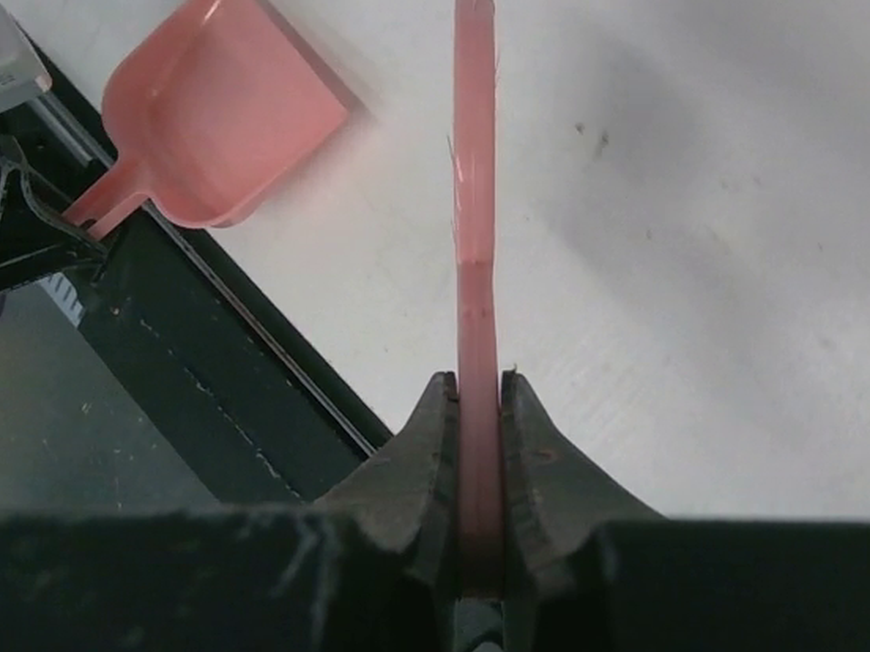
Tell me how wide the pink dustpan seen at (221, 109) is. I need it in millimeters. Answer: 175
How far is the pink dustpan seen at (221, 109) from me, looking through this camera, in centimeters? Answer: 45.0
